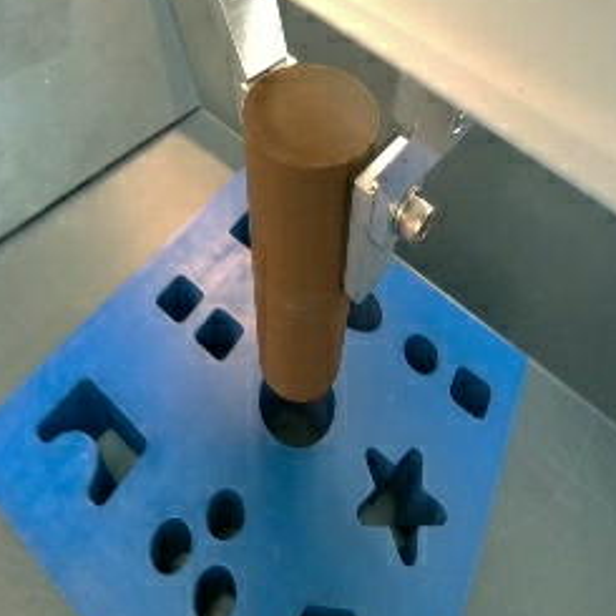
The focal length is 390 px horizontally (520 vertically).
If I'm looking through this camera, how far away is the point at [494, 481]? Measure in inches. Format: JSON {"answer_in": 8.4}
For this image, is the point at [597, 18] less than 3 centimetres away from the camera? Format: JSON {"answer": false}
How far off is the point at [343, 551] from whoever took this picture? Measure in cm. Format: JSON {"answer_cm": 18.6}
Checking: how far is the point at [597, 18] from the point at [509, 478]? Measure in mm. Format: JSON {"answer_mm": 257}
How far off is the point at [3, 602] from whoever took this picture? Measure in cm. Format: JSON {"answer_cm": 20.1}
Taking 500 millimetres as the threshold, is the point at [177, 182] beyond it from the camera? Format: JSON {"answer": false}
